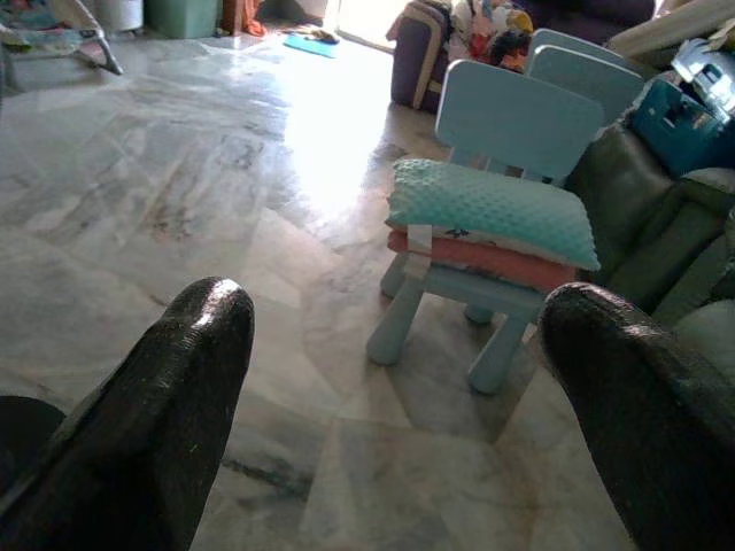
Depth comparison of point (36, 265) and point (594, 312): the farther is point (36, 265).
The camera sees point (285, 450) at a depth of ninety-two centimetres.
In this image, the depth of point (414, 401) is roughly one hundred nine centimetres.
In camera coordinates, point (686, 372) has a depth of seven centimetres.
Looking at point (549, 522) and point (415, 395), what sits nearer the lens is point (549, 522).
